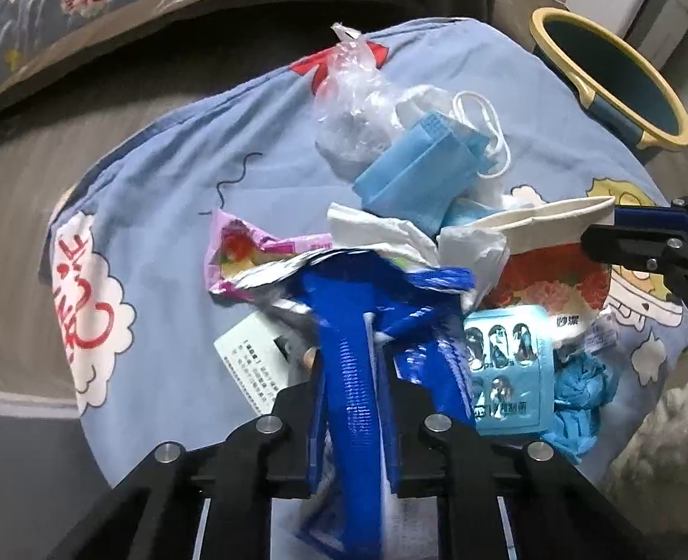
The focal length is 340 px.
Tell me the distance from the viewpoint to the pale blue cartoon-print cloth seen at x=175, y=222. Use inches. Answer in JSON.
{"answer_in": 8.0}

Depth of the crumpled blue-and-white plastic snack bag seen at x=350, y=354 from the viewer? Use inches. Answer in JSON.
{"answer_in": 4.2}

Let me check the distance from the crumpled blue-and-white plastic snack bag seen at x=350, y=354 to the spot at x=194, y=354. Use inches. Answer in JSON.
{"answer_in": 4.5}

